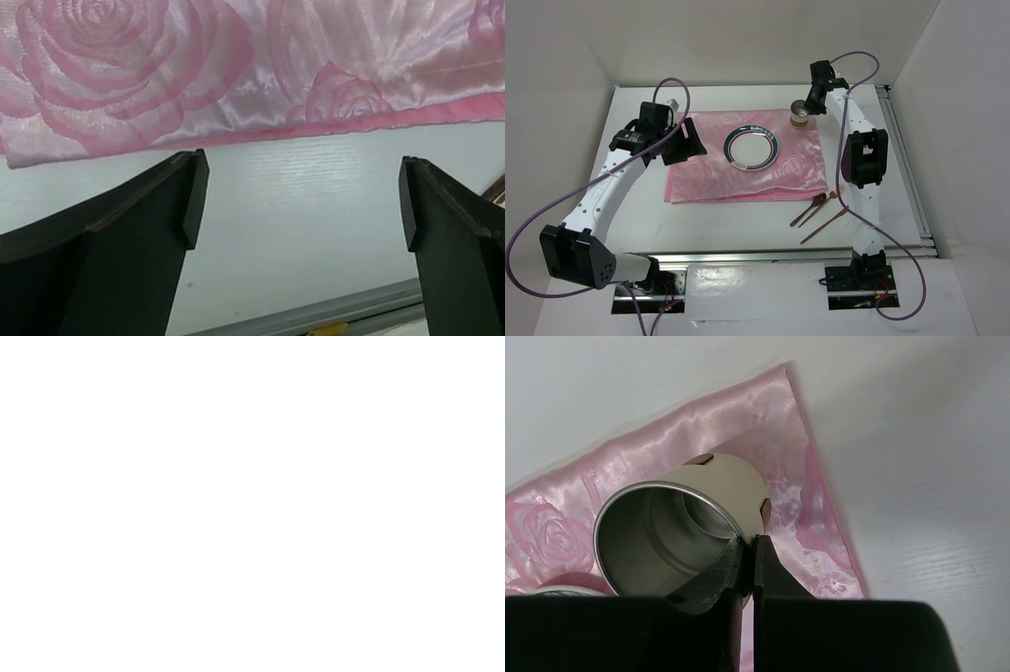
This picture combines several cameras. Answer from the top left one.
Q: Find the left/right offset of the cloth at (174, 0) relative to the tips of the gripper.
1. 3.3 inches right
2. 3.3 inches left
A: 2
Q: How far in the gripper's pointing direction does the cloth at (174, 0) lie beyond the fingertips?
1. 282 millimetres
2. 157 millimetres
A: 2
